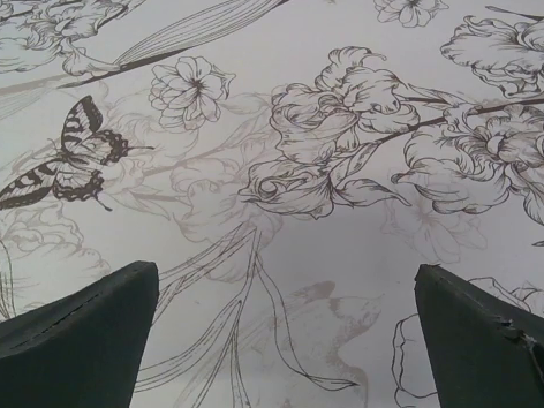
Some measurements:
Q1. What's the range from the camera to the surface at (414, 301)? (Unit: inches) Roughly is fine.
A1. 9 in.

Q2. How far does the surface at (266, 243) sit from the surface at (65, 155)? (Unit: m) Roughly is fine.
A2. 0.13 m.

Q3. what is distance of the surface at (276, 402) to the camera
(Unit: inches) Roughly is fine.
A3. 8 in.

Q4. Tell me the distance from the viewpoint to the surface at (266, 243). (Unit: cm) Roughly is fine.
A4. 24 cm.

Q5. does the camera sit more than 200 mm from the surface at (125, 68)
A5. Yep.

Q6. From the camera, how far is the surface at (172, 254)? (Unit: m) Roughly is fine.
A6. 0.24 m.

